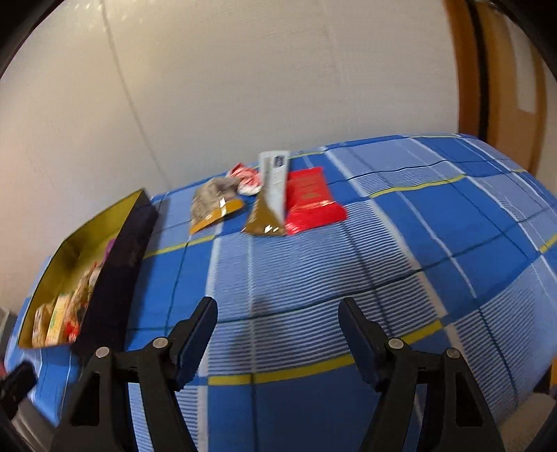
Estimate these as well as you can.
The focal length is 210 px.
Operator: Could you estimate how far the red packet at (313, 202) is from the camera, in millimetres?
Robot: 209 mm
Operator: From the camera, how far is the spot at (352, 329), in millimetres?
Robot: 88 mm
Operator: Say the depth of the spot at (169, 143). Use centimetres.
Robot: 34.8 cm
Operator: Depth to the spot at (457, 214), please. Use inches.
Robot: 6.5 in
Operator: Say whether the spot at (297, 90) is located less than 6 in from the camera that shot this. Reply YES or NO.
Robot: NO
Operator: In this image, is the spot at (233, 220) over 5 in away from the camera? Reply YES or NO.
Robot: YES
